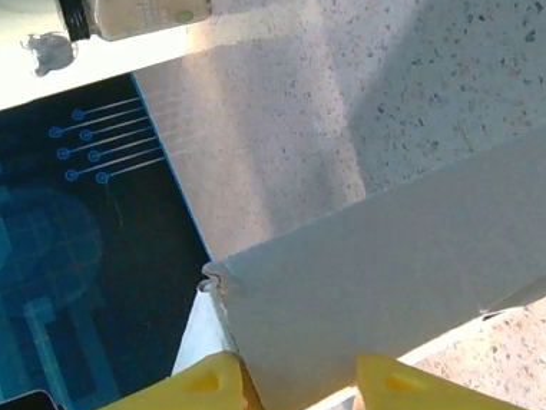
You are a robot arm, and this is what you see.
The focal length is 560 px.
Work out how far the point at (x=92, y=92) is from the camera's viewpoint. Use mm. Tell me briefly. The point at (x=92, y=92) is at a depth of 878 mm.
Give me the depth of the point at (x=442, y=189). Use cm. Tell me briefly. The point at (x=442, y=189) appears at a camera distance of 10.8 cm.
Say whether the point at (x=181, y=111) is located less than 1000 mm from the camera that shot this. yes
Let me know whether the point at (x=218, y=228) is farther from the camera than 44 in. no
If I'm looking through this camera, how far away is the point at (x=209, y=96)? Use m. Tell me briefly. The camera is separated from the point at (x=209, y=96) by 0.512 m.
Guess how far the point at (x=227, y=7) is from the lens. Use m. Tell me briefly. The point at (x=227, y=7) lies at roughly 0.398 m from the camera.
